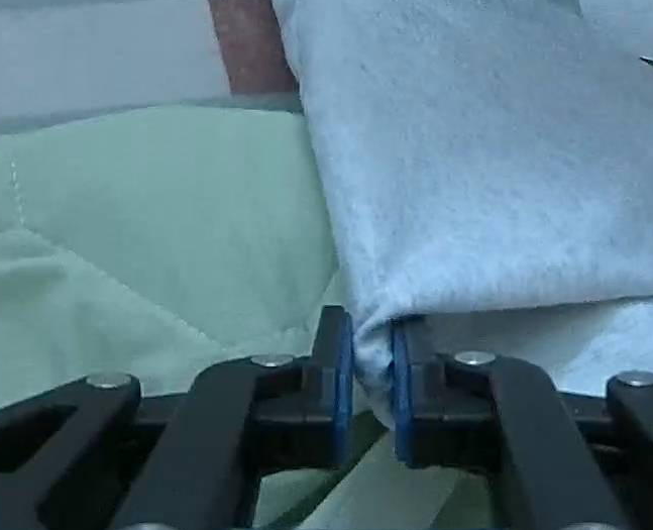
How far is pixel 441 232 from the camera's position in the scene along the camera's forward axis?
0.558 feet

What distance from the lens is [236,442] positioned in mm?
82

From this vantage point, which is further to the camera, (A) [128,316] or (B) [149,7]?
(B) [149,7]

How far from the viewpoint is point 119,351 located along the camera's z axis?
0.178 meters

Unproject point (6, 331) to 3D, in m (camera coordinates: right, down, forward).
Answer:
(-0.080, 0.019, 0.178)

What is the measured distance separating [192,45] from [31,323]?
0.141m

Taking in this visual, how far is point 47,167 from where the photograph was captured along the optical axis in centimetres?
19.0

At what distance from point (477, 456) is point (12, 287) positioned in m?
0.130

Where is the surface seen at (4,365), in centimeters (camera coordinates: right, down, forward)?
(-8.0, 2.7, 17.6)

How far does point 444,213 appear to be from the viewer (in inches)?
6.89

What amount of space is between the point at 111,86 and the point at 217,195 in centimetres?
9.2

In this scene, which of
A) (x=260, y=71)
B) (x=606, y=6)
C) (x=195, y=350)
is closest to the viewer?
(x=195, y=350)

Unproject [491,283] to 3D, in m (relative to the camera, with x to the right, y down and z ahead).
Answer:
(0.035, 0.004, 0.160)

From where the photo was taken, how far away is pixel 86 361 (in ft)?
0.584

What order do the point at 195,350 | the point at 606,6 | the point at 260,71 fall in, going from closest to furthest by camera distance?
the point at 195,350, the point at 260,71, the point at 606,6

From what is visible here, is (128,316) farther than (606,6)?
No

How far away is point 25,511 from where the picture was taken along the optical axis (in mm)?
67

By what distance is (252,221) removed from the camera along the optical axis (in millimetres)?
196

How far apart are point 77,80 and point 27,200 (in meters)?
0.089

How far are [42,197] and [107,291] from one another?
3.1 centimetres

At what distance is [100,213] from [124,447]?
11.2 cm

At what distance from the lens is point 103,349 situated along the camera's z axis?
17.8cm
